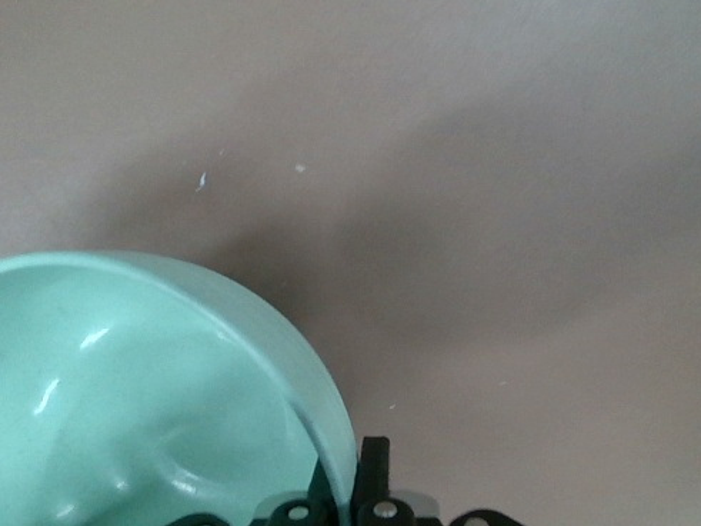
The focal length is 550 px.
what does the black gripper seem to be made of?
probably plastic
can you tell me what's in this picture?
a shiny mint green bowl sits at the lower left on a plain brownish-grey surface, with black gripper fingers at its edge and soft shadows beside it.
Can you tell me whether pixel [127, 512] or pixel [691, 295] is closer to the camera?
For pixel [127, 512] versus pixel [691, 295], closer to the camera is pixel [127, 512].
Give me the depth of the green bowl @ [117, 405].
The camera's distance to the green bowl @ [117, 405] comes out to 7.7in.
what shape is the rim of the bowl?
the rim is curved and looks round.
How far is it from the green bowl @ [117, 405] over to pixel [127, 512]?
Measured point to point, the green bowl @ [117, 405] and pixel [127, 512] are 1.4in apart.
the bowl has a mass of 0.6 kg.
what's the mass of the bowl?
0.6 kg
